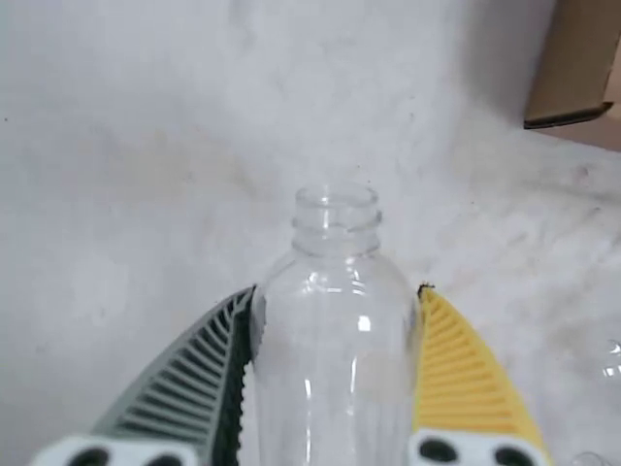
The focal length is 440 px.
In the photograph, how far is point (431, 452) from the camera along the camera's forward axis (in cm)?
7.4

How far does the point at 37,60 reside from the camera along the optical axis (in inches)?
7.06

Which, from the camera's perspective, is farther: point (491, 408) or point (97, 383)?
point (97, 383)

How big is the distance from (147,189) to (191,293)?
0.05 meters

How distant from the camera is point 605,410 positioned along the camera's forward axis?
0.20 m

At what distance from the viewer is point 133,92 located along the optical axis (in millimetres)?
180

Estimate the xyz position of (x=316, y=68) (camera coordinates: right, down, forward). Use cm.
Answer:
(0.2, -6.8, 17.7)

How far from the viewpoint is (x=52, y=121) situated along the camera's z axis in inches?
7.19

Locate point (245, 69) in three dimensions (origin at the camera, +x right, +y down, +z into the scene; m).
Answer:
(-0.026, -0.067, 0.178)

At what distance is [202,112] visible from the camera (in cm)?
18.1

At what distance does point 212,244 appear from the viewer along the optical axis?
0.19 m

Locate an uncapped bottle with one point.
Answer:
[335, 341]

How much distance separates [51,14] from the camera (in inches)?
6.95

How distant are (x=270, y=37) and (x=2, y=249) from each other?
146 mm

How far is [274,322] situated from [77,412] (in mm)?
143

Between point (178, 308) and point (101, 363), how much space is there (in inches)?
1.73

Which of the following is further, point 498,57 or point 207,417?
point 498,57

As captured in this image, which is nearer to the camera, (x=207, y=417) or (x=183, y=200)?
(x=207, y=417)
